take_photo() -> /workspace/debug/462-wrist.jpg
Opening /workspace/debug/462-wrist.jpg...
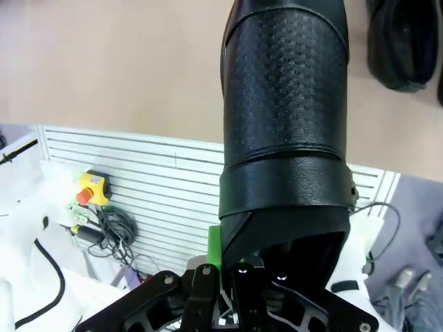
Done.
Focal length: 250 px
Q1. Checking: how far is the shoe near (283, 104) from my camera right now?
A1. About 10.4 cm from the camera.

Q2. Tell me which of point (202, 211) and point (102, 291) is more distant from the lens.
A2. Point (102, 291) is further away.

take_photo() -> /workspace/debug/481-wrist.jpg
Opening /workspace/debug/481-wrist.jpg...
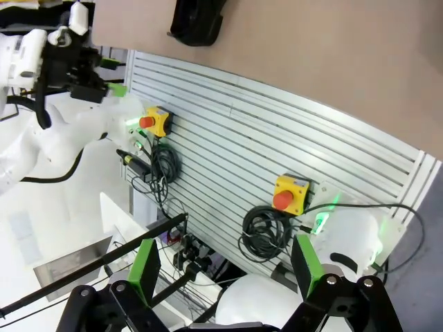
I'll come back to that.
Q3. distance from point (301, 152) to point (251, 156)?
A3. Somewhere around 14.1 cm.

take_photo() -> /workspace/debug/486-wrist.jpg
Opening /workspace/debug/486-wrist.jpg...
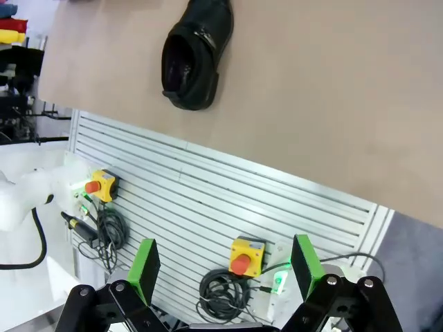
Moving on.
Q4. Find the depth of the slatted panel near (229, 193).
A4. Its depth is about 61.8 cm.

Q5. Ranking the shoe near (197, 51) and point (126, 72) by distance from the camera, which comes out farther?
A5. Point (126, 72) is farther.

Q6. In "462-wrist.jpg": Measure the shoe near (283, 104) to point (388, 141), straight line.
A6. They're about 32.3 cm apart.

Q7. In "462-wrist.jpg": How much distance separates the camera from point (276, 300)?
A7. I'd estimate 9.6 cm.

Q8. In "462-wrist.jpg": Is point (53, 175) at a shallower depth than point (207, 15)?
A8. no

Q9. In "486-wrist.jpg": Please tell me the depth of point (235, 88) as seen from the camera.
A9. The camera is 43.5 cm from point (235, 88).

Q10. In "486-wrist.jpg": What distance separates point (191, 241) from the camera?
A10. Point (191, 241) sits about 68.3 cm away.

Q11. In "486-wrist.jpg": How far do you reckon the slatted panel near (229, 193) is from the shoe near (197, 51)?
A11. 35.5 cm or so.

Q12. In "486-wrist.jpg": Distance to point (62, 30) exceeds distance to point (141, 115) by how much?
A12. The gap is 9.2 cm.

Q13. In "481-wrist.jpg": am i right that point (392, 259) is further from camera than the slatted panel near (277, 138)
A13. yes

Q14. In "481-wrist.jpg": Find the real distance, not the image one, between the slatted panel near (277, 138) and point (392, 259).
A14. I get 120.1 cm.

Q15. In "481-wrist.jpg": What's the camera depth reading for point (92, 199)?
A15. Close to 210.4 cm.

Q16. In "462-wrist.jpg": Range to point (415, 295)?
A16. Depth: 146.2 cm.

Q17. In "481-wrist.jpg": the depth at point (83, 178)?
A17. Roughly 193.4 cm.

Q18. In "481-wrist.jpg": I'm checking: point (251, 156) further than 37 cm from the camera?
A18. yes

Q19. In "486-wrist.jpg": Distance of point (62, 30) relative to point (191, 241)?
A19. roughly 79.1 cm

